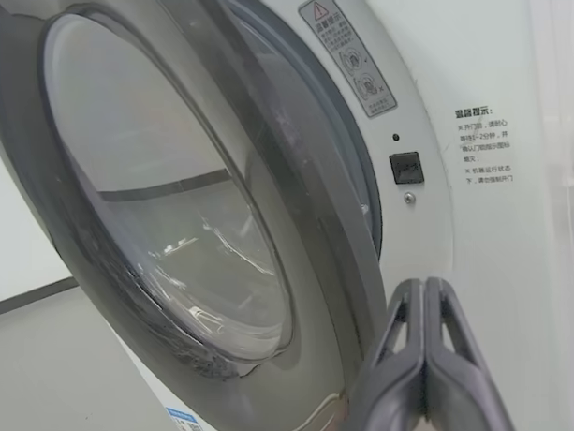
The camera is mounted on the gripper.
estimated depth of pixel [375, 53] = 0.280 metres
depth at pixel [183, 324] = 0.517 metres
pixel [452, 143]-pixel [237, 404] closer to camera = Pixel [452, 143]
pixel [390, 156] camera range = 0.309 metres
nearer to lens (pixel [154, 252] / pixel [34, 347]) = Pixel [154, 252]
